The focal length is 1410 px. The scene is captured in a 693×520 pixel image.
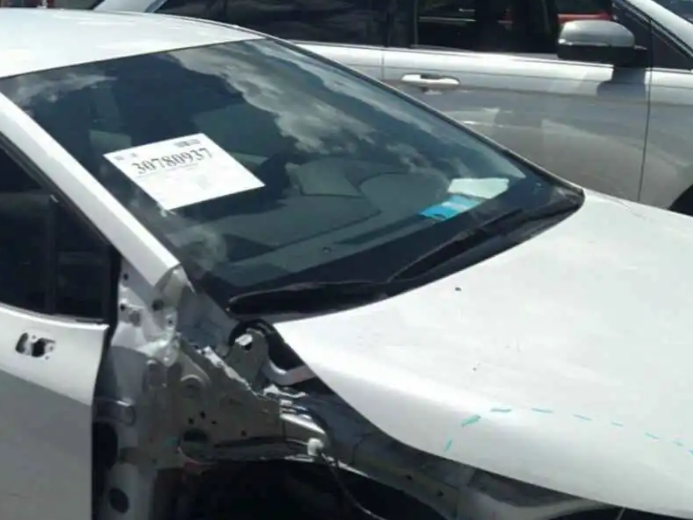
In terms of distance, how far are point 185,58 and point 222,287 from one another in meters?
1.15

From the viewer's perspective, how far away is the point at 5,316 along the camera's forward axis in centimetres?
331

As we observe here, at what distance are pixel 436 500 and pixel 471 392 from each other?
0.73 feet

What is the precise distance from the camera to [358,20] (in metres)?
6.84

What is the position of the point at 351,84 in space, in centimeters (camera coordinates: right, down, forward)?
(1, -52, 436)

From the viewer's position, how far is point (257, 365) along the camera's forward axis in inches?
117

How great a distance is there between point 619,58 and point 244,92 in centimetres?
260

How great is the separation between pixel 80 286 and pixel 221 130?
690 millimetres

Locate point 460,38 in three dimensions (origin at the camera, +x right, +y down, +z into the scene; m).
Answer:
(0.51, -1.01, 6.70)

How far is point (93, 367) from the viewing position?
3.13 meters

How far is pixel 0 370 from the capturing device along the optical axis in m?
3.24

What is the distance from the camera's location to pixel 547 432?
2.71 m

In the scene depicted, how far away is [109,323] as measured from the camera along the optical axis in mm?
3171

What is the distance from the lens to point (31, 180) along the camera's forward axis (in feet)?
11.1

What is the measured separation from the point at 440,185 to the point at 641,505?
145cm

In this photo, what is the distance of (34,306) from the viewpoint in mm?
3286

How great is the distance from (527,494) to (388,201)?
119 centimetres

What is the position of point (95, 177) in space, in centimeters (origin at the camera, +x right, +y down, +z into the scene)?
(-59, -19, 333)
